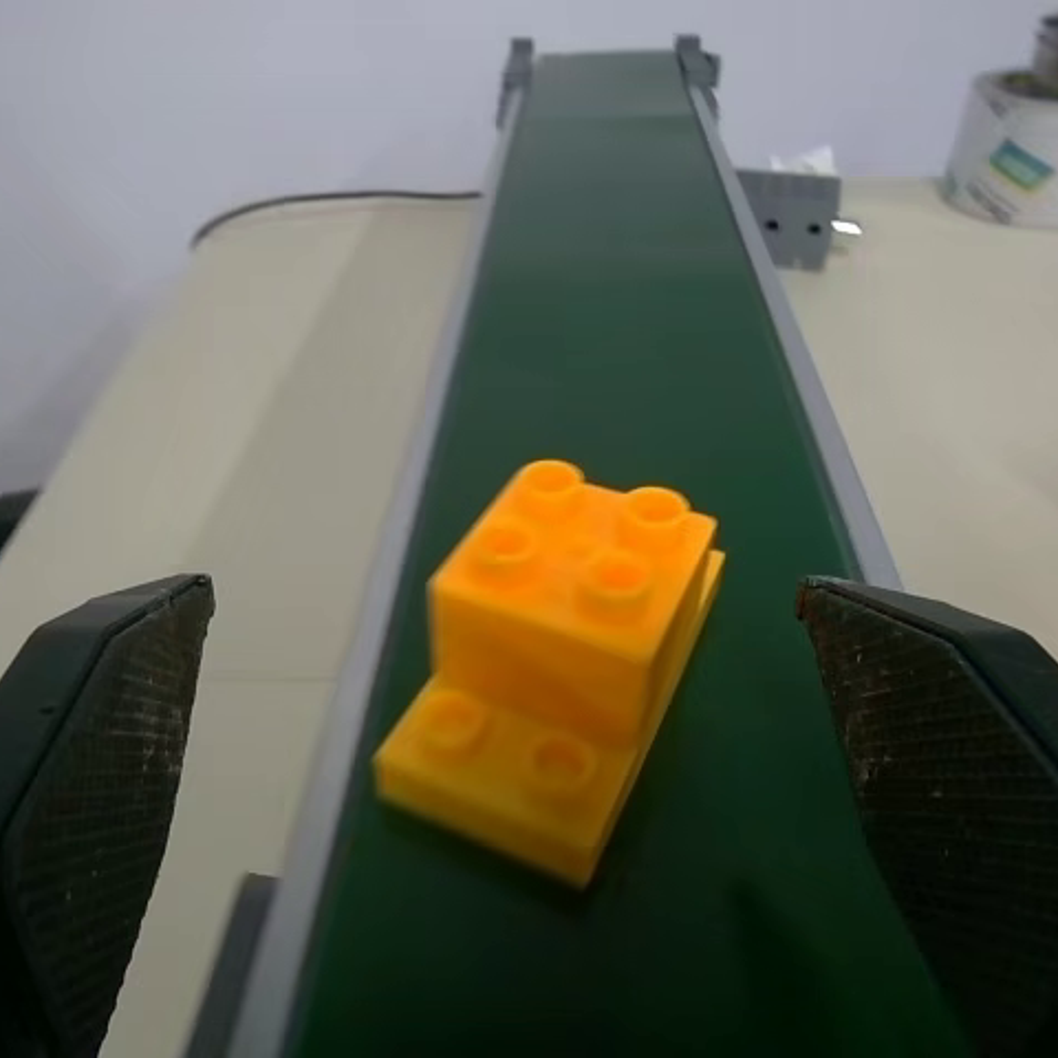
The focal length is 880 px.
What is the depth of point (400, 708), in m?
0.13
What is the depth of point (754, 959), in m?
0.09
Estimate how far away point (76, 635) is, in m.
0.08
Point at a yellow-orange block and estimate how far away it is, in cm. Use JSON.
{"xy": [567, 660], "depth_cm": 11.0}
